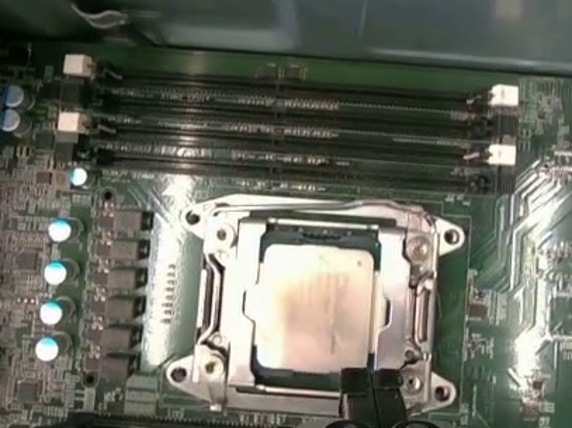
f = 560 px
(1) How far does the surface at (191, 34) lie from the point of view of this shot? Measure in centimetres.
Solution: 20.4 centimetres
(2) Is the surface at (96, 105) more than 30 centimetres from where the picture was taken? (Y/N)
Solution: N
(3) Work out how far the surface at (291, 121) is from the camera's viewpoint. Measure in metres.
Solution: 0.203 metres
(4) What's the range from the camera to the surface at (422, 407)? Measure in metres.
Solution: 0.195 metres
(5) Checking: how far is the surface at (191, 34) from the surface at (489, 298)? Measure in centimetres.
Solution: 14.5 centimetres
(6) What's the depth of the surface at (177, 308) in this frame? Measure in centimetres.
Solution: 20.6 centimetres
